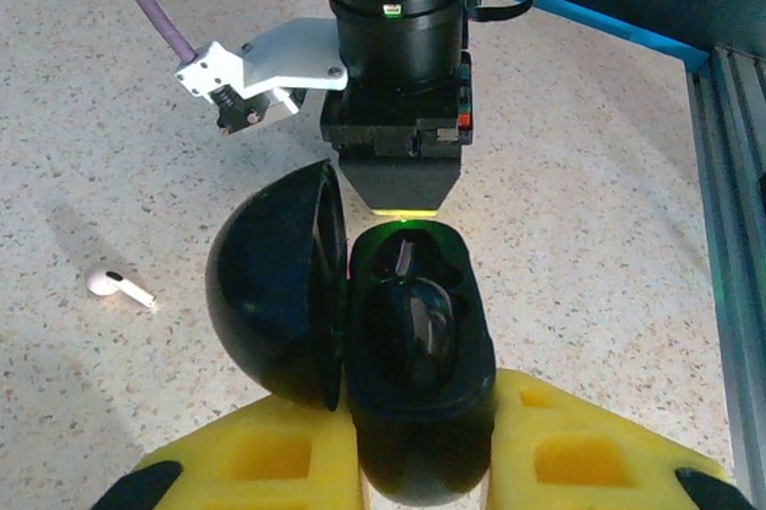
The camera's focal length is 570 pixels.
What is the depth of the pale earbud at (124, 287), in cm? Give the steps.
Physical size ≈ 2.8 cm
Edge pixels: (87, 279), (151, 294)
Apparent size = √((151 − 87)² + (294 − 279)²) = 66 px
Distance from the camera = focal length × physical size ÷ apparent size = 570 × 2.8 ÷ 66 = 24.2 cm
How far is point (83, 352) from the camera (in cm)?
23.9
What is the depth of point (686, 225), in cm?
38.5
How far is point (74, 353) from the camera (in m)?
0.238
